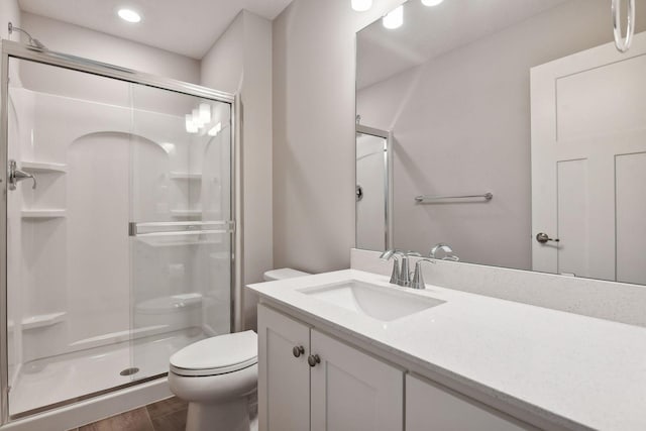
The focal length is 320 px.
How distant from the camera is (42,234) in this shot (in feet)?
7.60

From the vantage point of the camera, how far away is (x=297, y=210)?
211 centimetres

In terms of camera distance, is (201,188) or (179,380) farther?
(201,188)

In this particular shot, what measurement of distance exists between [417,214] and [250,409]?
150 centimetres

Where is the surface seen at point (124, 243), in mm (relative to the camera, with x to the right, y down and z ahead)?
(-1653, 236, 2633)

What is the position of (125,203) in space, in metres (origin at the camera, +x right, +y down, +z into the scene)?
(-1.65, -0.10, 2.64)

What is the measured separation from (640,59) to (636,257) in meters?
0.52

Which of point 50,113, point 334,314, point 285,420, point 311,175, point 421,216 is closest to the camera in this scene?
point 334,314

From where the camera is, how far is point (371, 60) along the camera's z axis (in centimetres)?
156

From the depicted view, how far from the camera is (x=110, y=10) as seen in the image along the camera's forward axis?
7.41 ft

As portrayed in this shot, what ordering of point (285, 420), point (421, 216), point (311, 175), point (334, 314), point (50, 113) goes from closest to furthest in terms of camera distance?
point (334, 314)
point (285, 420)
point (421, 216)
point (311, 175)
point (50, 113)

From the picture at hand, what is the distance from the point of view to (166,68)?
2.88m

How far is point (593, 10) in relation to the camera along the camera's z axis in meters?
0.91

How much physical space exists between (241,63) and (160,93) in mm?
593

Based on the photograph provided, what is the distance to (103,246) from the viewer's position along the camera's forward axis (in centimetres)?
256

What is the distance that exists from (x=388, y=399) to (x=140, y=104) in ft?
7.26

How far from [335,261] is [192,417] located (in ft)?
3.36

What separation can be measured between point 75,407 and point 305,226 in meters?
1.59

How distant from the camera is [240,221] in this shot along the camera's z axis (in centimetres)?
229

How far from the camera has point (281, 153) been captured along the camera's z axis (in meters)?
2.28

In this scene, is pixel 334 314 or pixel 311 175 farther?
pixel 311 175

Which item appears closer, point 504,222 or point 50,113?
point 504,222

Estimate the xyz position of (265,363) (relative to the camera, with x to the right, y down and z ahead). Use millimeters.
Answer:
(-213, 554, 1180)
